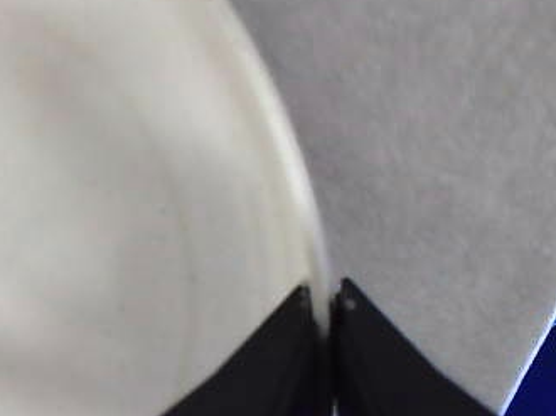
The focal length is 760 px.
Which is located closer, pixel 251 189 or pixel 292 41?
pixel 251 189

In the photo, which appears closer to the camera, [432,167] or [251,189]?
[251,189]

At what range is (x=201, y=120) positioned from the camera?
0.509ft

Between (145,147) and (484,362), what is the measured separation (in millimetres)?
220

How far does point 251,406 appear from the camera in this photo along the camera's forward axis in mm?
90

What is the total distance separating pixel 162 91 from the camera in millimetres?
158

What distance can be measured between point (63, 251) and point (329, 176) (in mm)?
198

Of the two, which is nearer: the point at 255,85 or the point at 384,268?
the point at 255,85

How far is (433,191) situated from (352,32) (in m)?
0.090

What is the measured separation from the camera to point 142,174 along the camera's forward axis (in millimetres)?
166

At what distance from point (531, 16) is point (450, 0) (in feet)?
0.131

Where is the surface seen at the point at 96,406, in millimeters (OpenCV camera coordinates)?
(-41, 45, 181)

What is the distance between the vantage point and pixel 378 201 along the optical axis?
35.5cm

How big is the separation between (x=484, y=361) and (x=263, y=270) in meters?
0.209

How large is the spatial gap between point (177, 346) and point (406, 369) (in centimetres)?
8.4

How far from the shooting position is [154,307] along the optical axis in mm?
172

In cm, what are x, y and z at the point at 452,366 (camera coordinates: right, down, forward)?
(7.6, 6.9, 33.6)

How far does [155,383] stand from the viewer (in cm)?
17.4

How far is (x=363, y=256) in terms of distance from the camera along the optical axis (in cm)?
35.1

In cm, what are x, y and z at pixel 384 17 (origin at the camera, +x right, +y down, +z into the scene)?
(5.3, -9.5, 37.3)

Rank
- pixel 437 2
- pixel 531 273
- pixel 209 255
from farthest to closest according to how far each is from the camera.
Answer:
pixel 437 2
pixel 531 273
pixel 209 255

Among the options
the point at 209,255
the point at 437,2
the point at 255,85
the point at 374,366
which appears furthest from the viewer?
the point at 437,2

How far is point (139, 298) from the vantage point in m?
0.173
